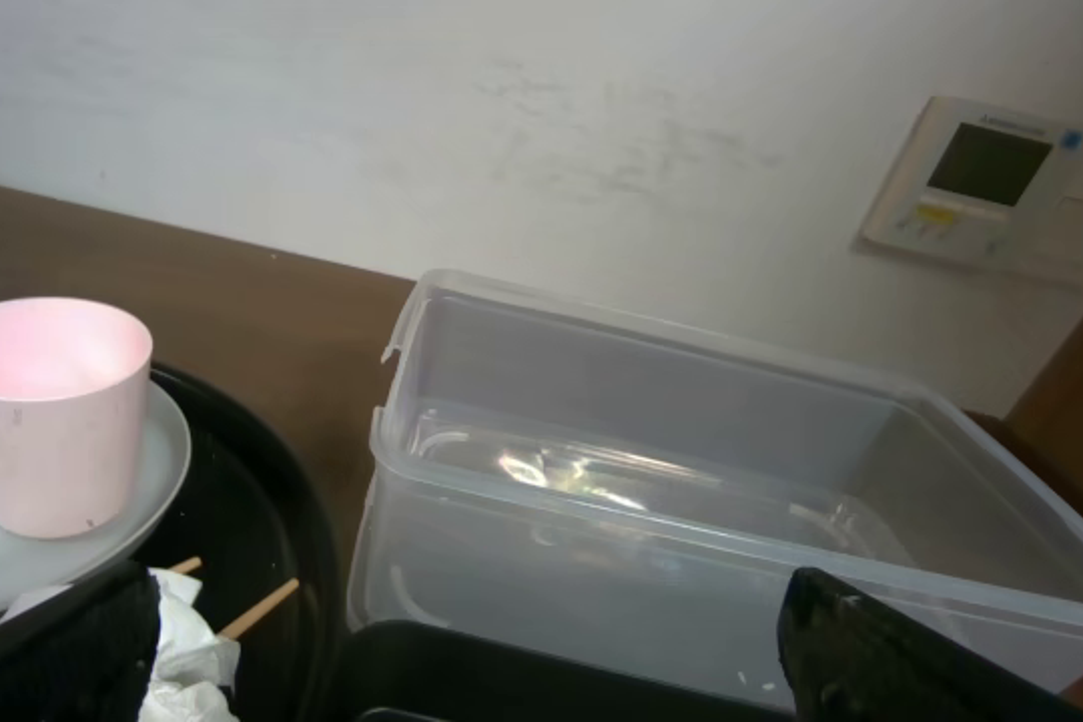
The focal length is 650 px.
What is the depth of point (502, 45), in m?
0.53
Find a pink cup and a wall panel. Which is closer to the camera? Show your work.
Pink cup: at (41, 402), depth: about 23.5 cm
Wall panel: at (983, 181), depth: about 54.8 cm
Compare the depths: 23.5 < 54.8
Closer: pink cup
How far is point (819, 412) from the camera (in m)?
0.40
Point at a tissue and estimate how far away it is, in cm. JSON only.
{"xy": [191, 642], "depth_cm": 20.9}
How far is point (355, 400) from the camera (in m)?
0.43
